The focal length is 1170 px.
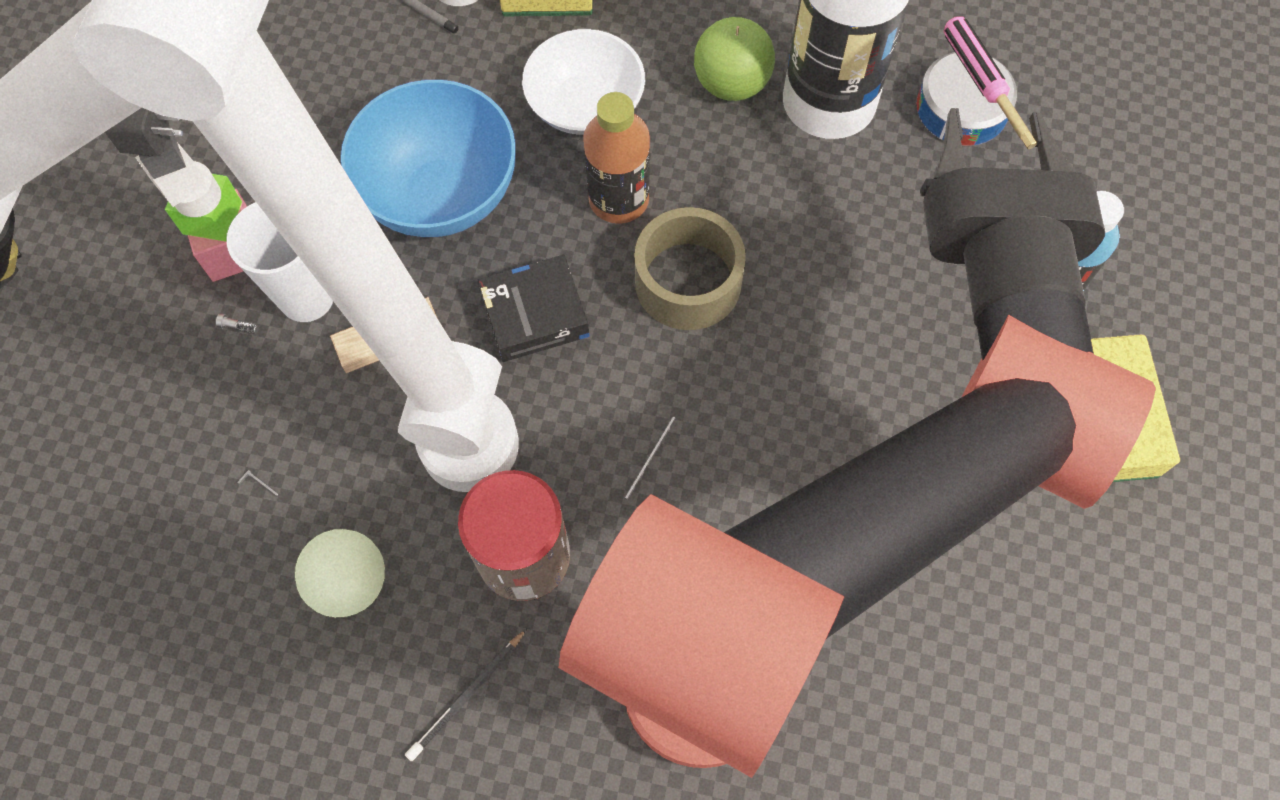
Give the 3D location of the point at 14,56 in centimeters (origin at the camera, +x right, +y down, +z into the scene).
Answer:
(-59.8, -32.8, 112.3)

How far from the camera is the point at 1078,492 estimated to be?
72.8 cm

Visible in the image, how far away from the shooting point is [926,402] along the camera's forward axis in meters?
0.985

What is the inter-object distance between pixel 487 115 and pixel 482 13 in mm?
156

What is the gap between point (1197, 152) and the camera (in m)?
1.075

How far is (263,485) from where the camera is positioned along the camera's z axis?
0.958 meters

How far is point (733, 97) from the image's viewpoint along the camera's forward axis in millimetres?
1071

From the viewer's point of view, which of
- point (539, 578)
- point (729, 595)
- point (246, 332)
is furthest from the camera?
point (246, 332)

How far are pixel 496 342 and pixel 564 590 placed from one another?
0.222 meters

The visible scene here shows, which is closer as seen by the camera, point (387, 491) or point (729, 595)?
point (729, 595)

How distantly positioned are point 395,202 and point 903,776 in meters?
0.643

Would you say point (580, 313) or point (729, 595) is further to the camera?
point (580, 313)

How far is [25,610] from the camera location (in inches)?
36.37

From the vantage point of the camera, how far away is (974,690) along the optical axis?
89.7cm

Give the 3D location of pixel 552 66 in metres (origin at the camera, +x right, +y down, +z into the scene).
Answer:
(-0.082, -0.312, 1.097)

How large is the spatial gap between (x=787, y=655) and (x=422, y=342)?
0.362 meters

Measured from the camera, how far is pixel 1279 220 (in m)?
1.048
